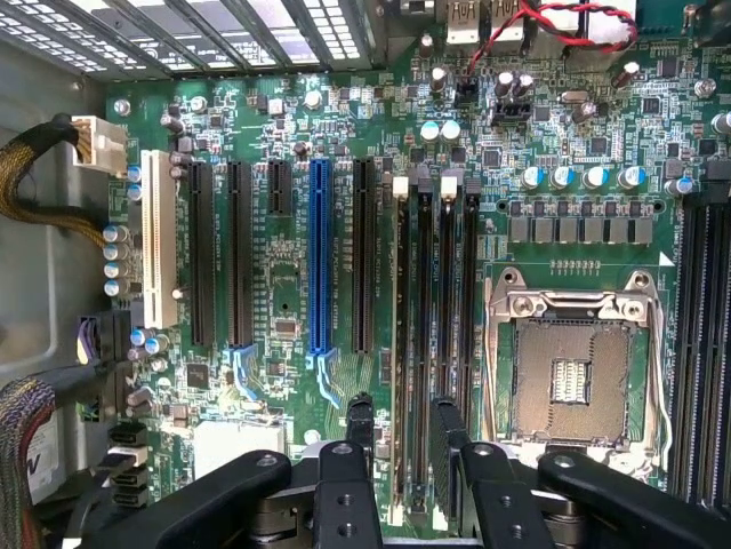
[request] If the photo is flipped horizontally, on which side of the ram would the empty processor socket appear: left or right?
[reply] left
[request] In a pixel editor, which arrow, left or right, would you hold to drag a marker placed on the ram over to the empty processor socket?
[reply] right
